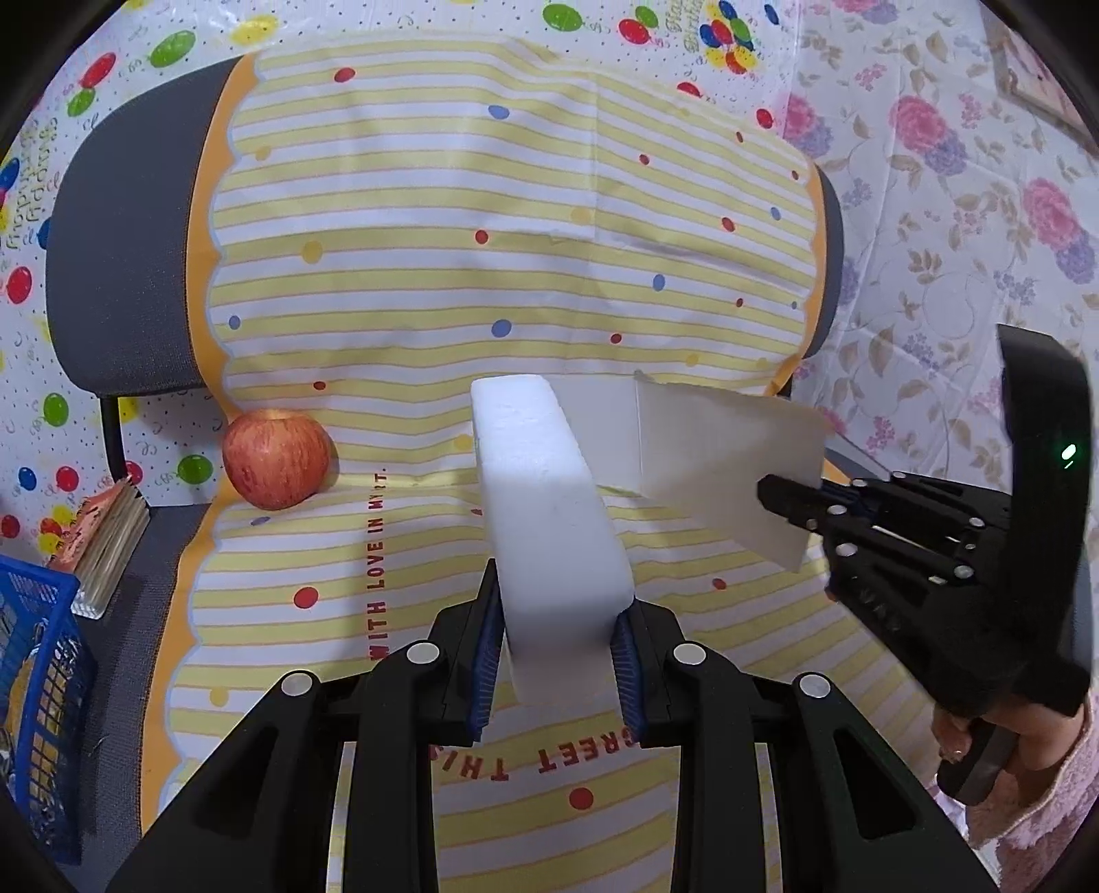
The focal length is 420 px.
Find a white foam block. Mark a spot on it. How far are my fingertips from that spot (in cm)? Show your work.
Where the fingertips would meet: at (552, 578), depth ≈ 13.1 cm
White foam block: at (562, 565), depth ≈ 9.1 cm
Ahead = object depth − fingertip depth = 9.1 − 13.1 = -4.0 cm
Right of the fingertips ≈ 0.2 cm
Down from the fingertips ≈ -1.4 cm
Straight-line distance = √(ahead² + right² + down²) = √((-4.0)² + 0.2² + (-1.4)²) = 4.2 cm
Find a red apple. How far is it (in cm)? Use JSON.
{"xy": [273, 450], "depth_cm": 22.9}
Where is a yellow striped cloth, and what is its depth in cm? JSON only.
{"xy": [425, 215], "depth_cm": 22.3}
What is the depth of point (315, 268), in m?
0.216
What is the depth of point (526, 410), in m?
0.137
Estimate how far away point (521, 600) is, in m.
0.086
